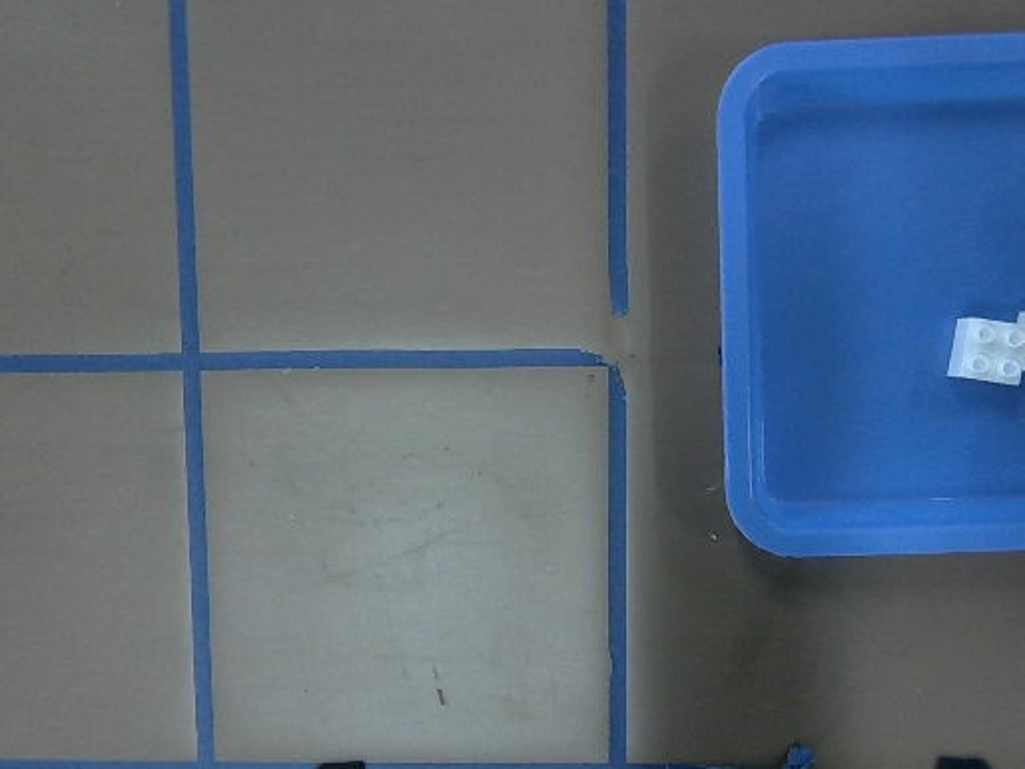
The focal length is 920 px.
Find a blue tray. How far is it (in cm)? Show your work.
Pixel: (918, 184)
Edge pixels: (966, 36), (977, 548)
Apparent size = √((977 − 966)² + (548 − 36)²) = 512 px
Real size ≈ 26.2 cm
Depth = focal length × real size ÷ apparent size = 920 × 26.2 ÷ 512 = 47.1 cm
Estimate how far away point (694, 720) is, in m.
0.532
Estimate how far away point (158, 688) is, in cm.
53.9
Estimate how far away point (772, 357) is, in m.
0.512
